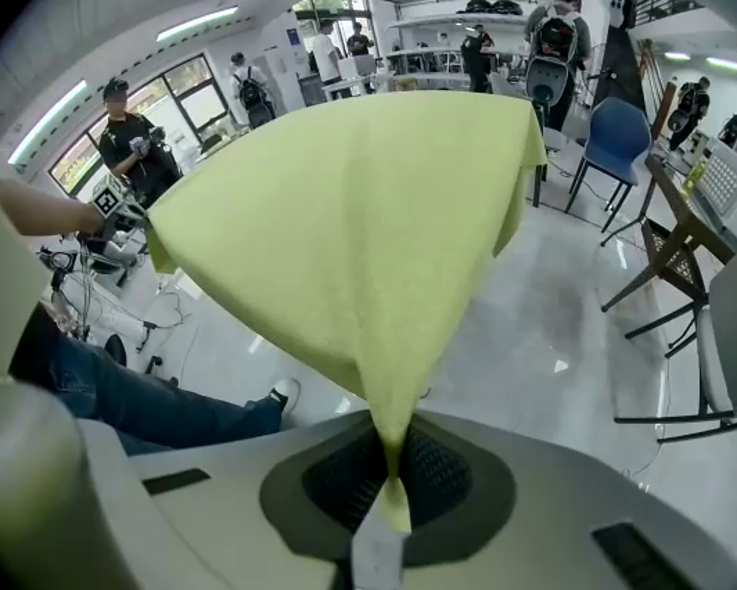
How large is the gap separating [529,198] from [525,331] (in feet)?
4.28

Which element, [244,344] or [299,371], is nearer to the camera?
[299,371]

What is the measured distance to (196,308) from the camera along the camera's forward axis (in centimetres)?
177.2

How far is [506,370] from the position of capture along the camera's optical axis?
0.87m

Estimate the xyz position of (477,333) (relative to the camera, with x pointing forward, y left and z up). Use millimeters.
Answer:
(1016, -572, -200)

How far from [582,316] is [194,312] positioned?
119.12 inches

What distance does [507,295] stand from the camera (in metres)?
1.08

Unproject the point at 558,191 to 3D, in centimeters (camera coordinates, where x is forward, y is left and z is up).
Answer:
(144.3, -177.1, 102.1)

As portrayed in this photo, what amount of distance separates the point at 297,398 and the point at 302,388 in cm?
6.1

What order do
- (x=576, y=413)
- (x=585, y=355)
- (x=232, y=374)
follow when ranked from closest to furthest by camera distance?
(x=576, y=413), (x=585, y=355), (x=232, y=374)

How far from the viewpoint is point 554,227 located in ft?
4.08

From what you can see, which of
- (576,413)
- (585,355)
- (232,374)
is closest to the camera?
(576,413)

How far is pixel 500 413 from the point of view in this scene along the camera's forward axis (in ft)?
2.55

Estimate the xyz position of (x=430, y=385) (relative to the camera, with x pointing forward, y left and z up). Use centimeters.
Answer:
(94.6, -29.5, -44.2)

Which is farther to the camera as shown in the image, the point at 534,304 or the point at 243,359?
the point at 243,359

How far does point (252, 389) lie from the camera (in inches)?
46.27

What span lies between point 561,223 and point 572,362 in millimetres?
1147

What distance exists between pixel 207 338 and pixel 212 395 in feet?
1.64

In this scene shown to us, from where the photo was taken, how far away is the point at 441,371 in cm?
96.6

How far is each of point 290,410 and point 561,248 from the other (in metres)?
2.05

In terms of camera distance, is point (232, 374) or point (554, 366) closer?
point (554, 366)

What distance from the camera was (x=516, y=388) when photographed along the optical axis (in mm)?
813

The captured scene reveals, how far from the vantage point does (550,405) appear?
71.5 cm
